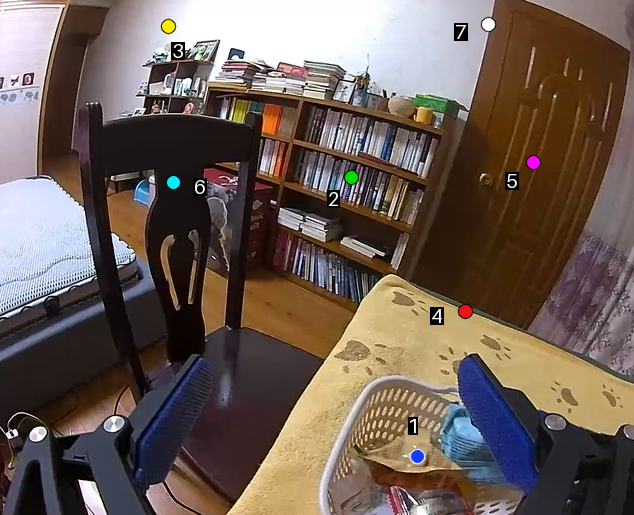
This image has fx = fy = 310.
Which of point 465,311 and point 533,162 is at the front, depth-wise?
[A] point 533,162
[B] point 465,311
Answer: B
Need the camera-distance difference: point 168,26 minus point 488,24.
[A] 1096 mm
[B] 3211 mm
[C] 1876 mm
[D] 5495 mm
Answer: A
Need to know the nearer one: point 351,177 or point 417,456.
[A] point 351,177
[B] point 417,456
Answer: B
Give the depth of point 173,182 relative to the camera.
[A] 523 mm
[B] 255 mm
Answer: A
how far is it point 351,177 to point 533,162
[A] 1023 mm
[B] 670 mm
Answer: A
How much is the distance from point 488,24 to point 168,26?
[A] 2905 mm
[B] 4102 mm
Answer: A
